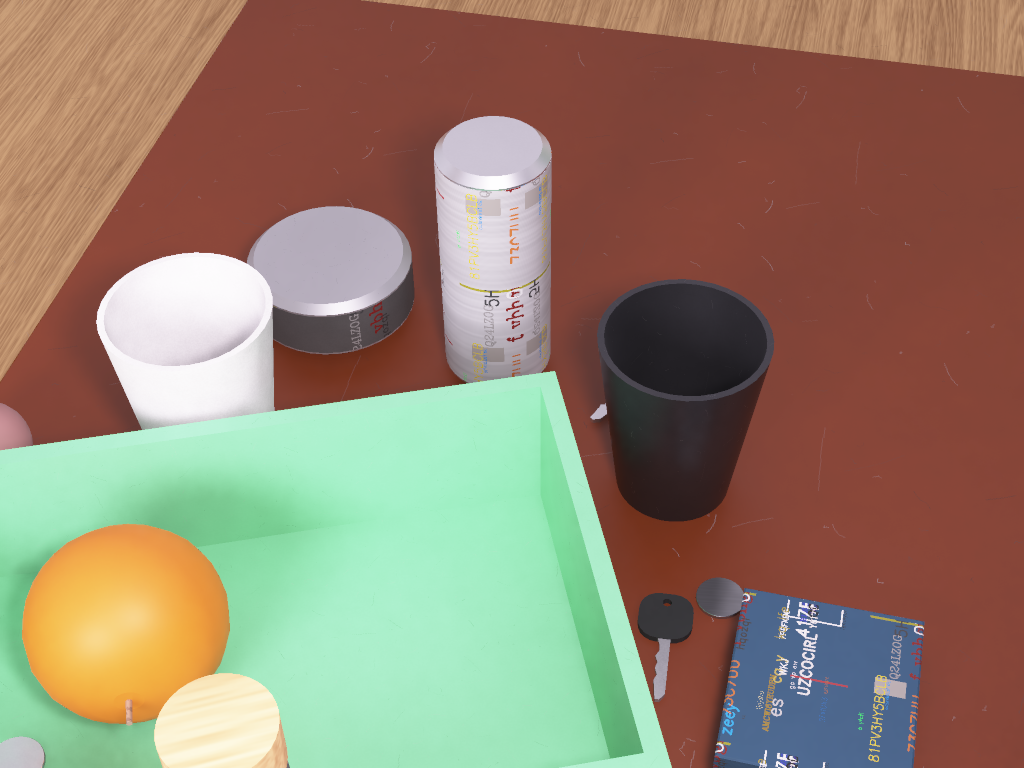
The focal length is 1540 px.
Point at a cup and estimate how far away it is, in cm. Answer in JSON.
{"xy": [681, 357], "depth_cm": 71.5}
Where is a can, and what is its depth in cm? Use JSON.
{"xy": [495, 247], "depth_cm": 70.1}
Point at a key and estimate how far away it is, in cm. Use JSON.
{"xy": [664, 630], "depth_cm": 66.6}
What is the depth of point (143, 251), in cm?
85.2
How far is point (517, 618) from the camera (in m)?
0.672
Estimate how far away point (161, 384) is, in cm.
64.9
